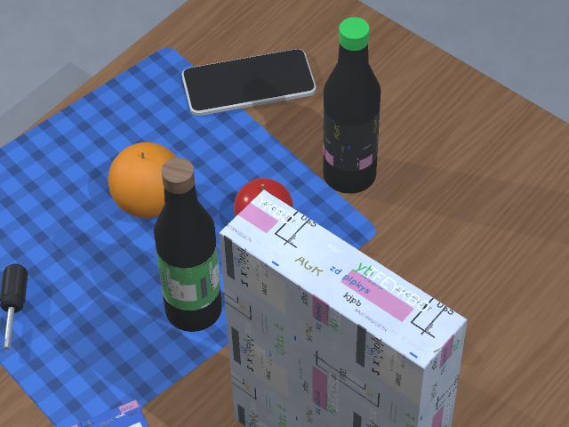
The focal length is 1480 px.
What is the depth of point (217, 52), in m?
1.778
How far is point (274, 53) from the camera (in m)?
1.764
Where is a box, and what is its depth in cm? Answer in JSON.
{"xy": [330, 330], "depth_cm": 120.8}
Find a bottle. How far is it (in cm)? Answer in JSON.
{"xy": [187, 252], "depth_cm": 142.8}
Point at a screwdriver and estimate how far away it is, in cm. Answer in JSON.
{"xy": [12, 295], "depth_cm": 154.0}
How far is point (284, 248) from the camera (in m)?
1.215
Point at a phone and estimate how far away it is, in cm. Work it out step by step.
Location: (248, 82)
Opposite edges: (186, 93), (310, 71)
Size in pixels = √((310 − 186)² + (93 − 71)²) = 126 px
Actual size ≈ 14.9 cm
Depth = focal length × actual size ÷ size in pixels = 1480 × 14.9 ÷ 126 = 175.0 cm
